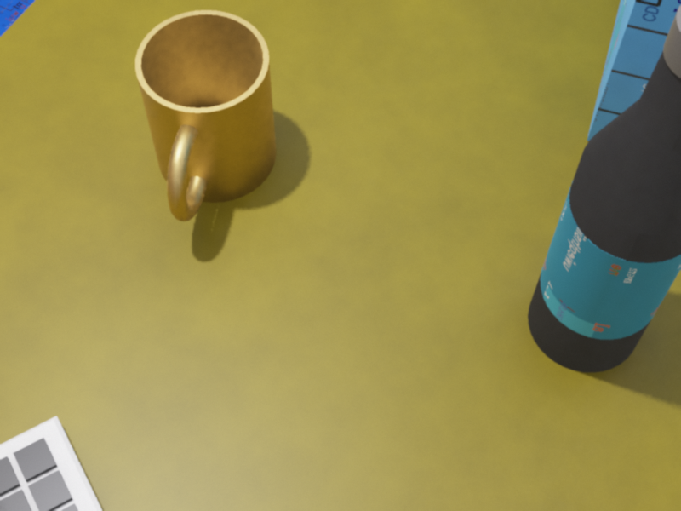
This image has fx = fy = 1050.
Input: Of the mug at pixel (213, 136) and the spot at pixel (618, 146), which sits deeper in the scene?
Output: The mug at pixel (213, 136)
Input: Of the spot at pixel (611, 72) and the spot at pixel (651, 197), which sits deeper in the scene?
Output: The spot at pixel (611, 72)
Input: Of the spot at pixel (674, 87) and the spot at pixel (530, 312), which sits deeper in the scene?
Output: The spot at pixel (530, 312)
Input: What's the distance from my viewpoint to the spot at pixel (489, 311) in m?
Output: 0.570 m
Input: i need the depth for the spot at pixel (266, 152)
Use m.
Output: 0.595 m
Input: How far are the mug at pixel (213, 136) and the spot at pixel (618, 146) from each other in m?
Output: 0.220 m
